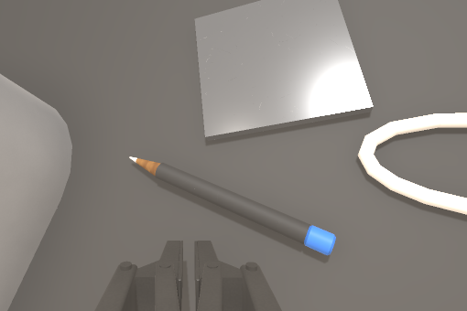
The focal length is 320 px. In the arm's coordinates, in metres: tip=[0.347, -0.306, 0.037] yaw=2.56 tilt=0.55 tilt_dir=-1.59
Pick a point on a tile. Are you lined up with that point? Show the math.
Tile: pixel (278, 64)
Where the gripper would land: (196, 255)
Gap right in the image ≈ 0.051 m
Gap up in the image ≈ 0.102 m
Image right, in the arm's axes = (cos(yaw), sin(yaw)) = (cos(2.56), sin(2.56)) = (-0.836, 0.549)
Image up, in the arm's axes = (-sin(yaw), cos(yaw)) = (-0.549, -0.836)
Move = gap right × image right + gap up × image up = 0.051 × (-0.836, 0.549) + 0.102 × (-0.549, -0.836) = (-0.099, -0.057) m
Target = tip + move = (0.347, -0.306) + (-0.099, -0.057) = (0.248, -0.363) m
Length of the move = √((-0.099)² + (-0.057)²) = 0.114 m
Lined up (within 0.02 m)? 0.114 ≥ 0.02, so no
